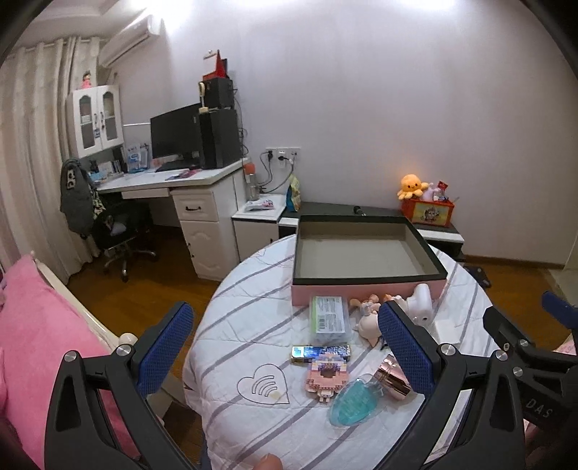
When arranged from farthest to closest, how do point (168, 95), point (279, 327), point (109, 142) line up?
point (109, 142), point (168, 95), point (279, 327)

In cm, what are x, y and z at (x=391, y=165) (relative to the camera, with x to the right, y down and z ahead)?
(71.5, -48.6, 130.4)

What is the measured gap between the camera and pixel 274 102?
4.240 ft

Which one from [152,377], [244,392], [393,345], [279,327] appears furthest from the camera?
[279,327]

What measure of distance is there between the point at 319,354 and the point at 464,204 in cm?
169.0

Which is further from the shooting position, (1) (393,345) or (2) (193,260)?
(2) (193,260)

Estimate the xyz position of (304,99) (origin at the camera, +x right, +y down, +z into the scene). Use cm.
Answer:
(13.5, -89.7, 123.7)

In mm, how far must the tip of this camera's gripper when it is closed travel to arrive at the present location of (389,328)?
64

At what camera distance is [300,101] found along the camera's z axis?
1.25 metres

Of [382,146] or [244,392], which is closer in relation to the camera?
[244,392]

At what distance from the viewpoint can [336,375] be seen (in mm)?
230

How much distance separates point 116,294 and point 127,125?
63.48 inches

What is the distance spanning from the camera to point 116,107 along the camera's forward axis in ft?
4.93

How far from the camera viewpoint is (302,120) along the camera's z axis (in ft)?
4.32

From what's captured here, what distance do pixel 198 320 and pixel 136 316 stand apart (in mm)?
464

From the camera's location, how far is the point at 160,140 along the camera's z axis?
1451 millimetres

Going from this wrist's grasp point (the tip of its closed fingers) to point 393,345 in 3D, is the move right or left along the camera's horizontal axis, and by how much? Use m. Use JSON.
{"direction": "right", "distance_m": 0.051}

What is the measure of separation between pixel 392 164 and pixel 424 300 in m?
1.27

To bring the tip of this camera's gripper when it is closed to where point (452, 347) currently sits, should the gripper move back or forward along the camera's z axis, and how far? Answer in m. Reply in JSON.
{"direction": "back", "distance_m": 0.070}

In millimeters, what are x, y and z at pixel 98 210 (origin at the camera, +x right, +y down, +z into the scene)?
(-1365, -200, 1213)

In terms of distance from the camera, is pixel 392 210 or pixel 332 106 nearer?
pixel 332 106

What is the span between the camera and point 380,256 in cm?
46.1

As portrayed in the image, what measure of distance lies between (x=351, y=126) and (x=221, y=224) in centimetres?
102.0

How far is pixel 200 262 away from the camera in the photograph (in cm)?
143.7

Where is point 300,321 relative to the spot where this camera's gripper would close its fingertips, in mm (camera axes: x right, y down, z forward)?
(27, 96, 203)

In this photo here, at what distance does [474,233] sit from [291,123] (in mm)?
1647

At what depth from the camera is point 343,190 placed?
1.48 metres
